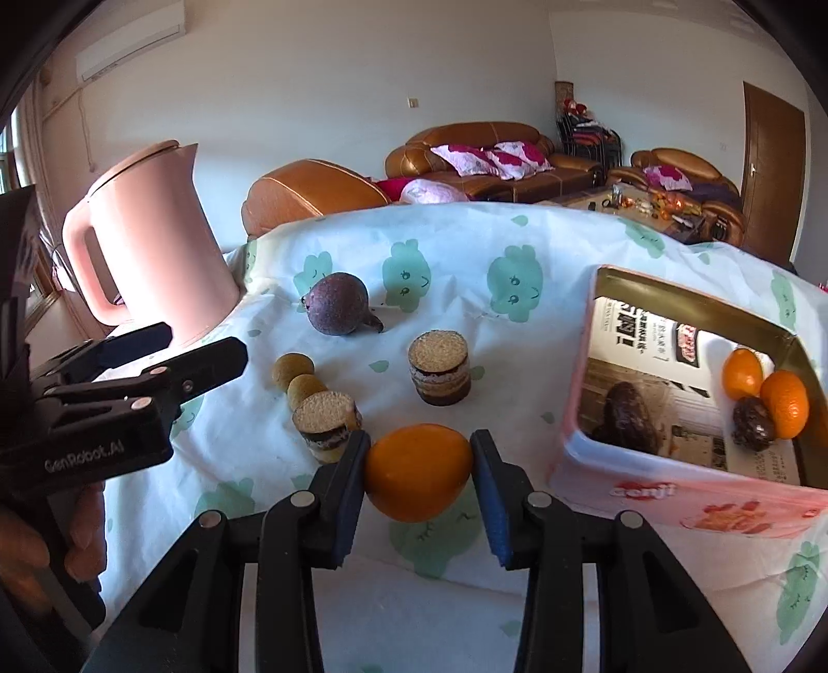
Question: Judging by depth from the camera, is the orange located at (418, 468) closer or farther than the purple fruit located at (335, 302)?
A. closer
B. farther
Answer: A. closer

Question: Is the 2.8 cm opening of the gripper wide enough for the purple fruit located at (335, 302)?
A. No
B. Yes
Answer: A. No

Question: Relative to the orange located at (418, 468), is the purple fruit located at (335, 302) up or down in the image?
A. down
B. up
Answer: B. up

